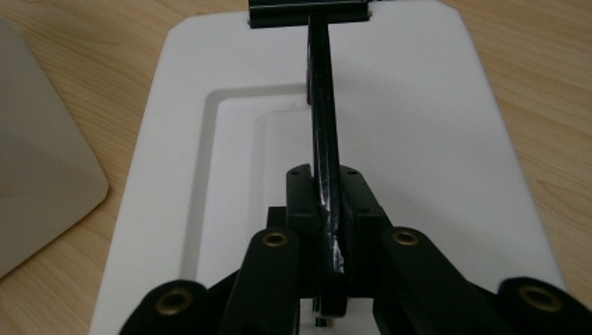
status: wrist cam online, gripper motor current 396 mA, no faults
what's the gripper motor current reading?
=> The gripper motor current is 396 mA.
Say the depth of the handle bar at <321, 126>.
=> 97 mm
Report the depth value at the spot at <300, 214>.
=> 78 mm
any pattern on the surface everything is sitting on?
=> Yes, it has a light brown wood-grain pattern.
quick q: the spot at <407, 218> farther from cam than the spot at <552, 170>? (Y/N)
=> N
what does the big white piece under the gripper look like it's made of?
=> It looks like white foam, probably polystyrene.
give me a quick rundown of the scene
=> A black two-fingered gripper is holding a long, glossy black T-shaped item over a large white piece with a recessed area. Part of another pale, round-cornered item shows at the left edge. It's all on a light wood-look surface.
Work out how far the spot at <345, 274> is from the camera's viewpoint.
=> 80 mm
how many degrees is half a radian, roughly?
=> About 28.6 degrees
